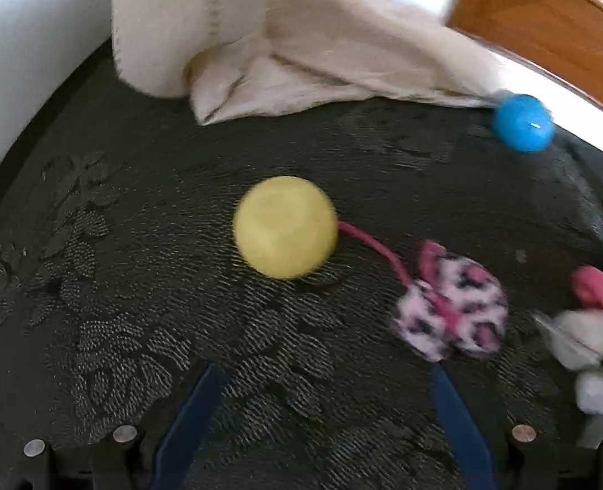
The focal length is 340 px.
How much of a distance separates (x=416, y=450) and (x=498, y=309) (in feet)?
0.298

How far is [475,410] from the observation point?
0.077m

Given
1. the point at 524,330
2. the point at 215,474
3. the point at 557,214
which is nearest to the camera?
the point at 215,474

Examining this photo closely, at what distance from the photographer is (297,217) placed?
165 millimetres

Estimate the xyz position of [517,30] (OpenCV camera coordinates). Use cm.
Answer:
(19.7, -21.0, 23.1)

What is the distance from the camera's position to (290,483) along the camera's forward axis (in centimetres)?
15.0

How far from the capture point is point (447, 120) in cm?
26.5

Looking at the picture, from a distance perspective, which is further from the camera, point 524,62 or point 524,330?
point 524,62

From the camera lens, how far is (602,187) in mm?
250

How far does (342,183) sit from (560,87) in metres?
0.277

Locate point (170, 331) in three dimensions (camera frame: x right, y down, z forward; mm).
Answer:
(-76, 49, 185)

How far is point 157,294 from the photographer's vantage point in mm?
194

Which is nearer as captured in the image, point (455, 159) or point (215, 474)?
point (215, 474)

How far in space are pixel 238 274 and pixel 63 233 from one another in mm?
142

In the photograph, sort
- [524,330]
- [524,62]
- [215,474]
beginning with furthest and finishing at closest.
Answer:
1. [524,62]
2. [524,330]
3. [215,474]

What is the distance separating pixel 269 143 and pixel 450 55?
17.1cm

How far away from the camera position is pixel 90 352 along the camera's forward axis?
0.175m

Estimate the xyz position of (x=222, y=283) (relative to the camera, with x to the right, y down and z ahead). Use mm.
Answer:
(-47, 22, 198)

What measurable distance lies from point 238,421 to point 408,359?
0.102 metres

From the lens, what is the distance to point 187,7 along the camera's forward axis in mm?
140

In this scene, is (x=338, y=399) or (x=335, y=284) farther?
(x=335, y=284)

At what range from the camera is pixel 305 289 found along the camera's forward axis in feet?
0.651

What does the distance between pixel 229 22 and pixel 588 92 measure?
0.352m
